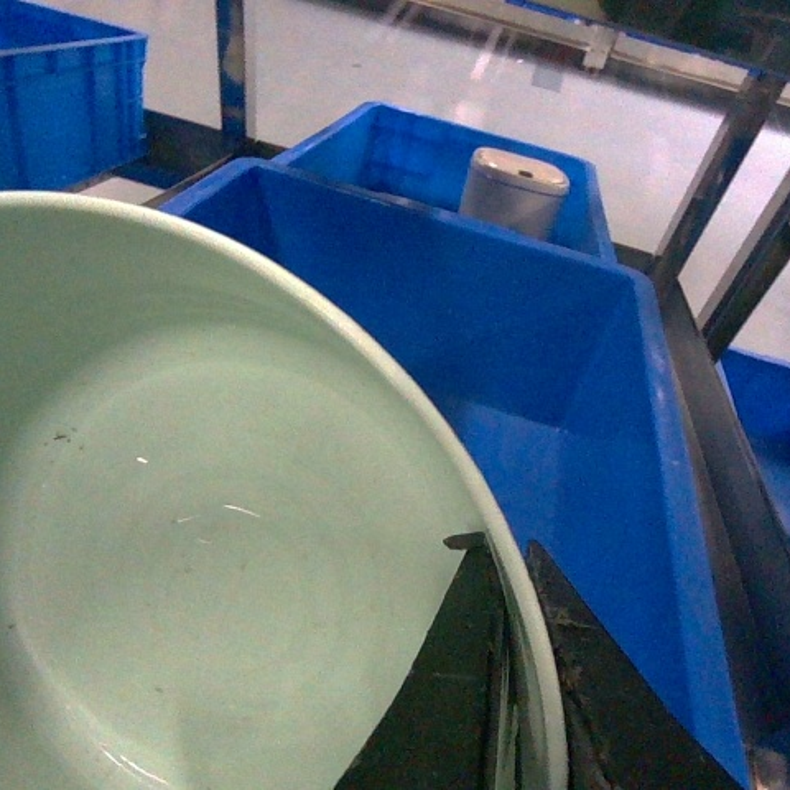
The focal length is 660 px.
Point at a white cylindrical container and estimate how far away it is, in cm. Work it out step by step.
Position in the image: (512, 185)
Edges: (468, 177), (561, 207)
Apparent size = √((561 - 468)² + (207 - 177)²) = 98 px
Real size ≈ 12.6 cm
Depth = focal length × real size / apparent size = 660 × 12.6 / 98 = 84.9 cm
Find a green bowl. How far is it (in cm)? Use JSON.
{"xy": [155, 527], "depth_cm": 11.5}
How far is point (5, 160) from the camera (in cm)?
71.8
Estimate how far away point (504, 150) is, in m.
0.922
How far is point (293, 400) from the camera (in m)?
0.104
